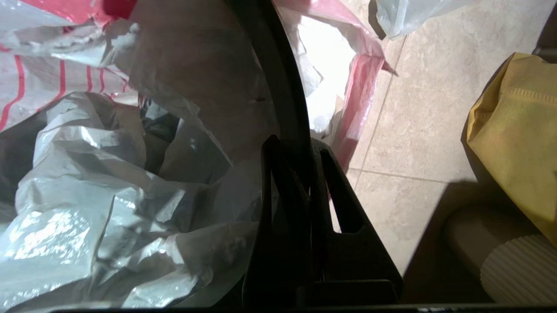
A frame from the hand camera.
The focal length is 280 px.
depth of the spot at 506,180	42 centimeters.
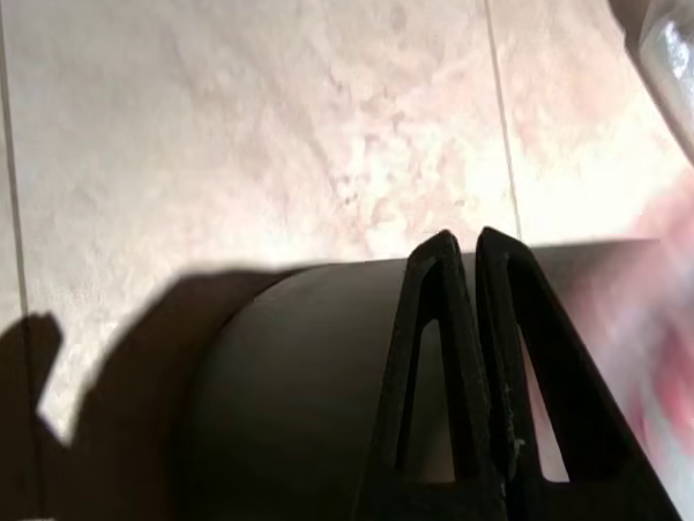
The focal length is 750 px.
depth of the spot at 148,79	42 centimeters.
